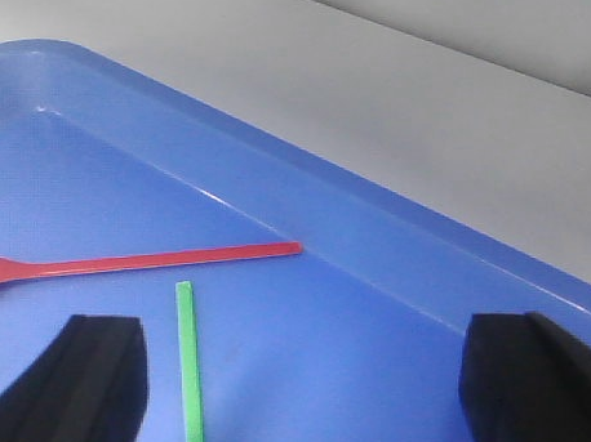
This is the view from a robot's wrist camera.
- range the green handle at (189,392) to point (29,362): 0.057 m.
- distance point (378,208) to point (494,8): 0.206 m.
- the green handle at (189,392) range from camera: 0.221 m.
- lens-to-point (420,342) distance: 0.239 m.
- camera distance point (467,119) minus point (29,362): 0.127 m.
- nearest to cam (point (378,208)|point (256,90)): Point (378,208).
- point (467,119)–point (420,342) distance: 0.161 m.
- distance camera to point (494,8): 0.387 m.
